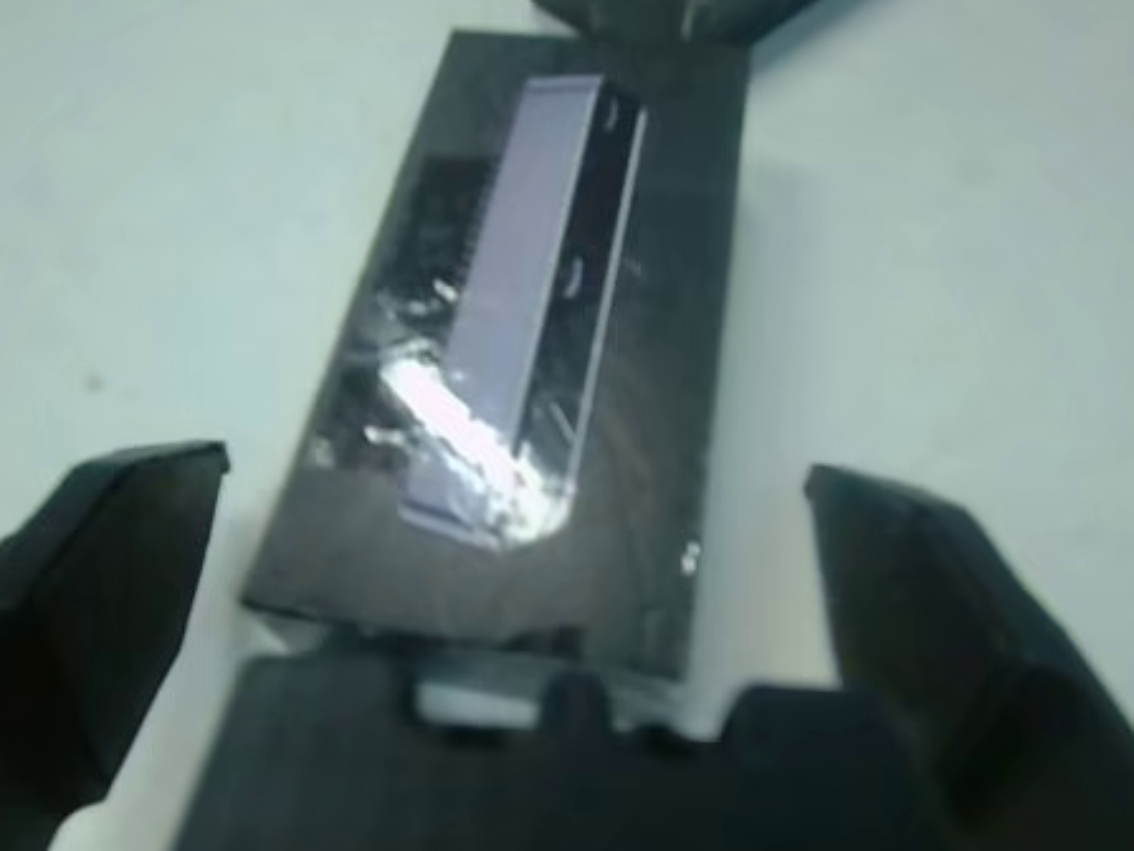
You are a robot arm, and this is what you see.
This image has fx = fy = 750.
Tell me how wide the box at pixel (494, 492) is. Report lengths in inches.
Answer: Approximately 2.0 in.
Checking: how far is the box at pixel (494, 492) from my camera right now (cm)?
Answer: Roughly 9.4 cm from the viewpoint.
